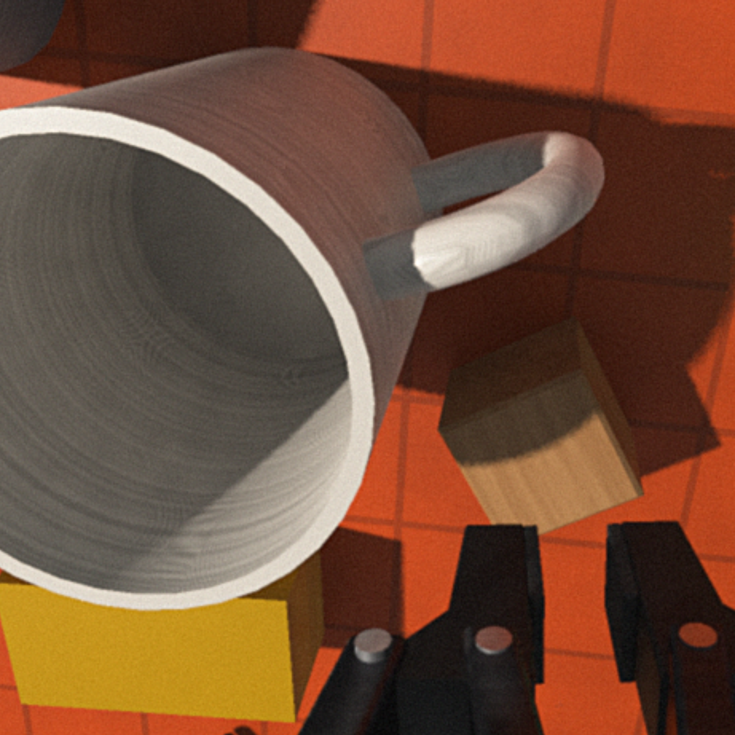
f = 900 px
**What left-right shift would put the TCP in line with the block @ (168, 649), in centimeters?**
Left 9.4cm

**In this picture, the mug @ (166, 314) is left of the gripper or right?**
Left

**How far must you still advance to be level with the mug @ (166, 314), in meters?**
About 0.083m

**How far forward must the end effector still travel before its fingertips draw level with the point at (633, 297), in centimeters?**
About 8.7cm

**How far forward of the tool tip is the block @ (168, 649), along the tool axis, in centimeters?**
About 6.0cm

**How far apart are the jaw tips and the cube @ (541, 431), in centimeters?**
About 5.4cm

